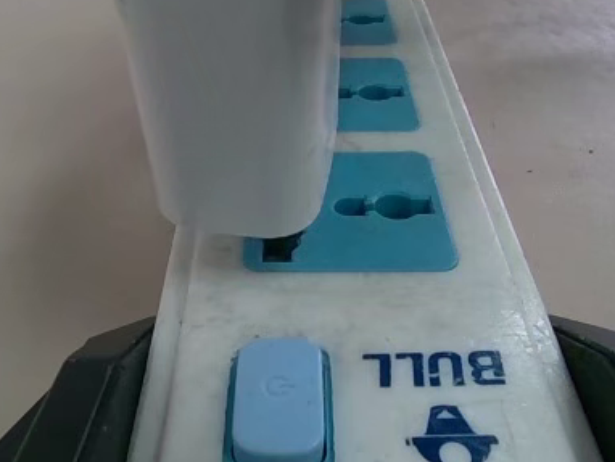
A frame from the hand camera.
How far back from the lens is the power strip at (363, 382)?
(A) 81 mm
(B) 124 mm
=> (A) 81 mm
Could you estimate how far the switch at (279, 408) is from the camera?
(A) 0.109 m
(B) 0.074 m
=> (B) 0.074 m
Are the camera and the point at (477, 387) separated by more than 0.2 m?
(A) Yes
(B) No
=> (B) No
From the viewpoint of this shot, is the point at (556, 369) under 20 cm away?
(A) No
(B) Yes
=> (B) Yes
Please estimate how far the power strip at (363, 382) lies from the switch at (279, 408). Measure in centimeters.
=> 1.3 cm.
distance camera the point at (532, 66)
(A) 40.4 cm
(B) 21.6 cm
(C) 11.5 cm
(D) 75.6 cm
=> (B) 21.6 cm
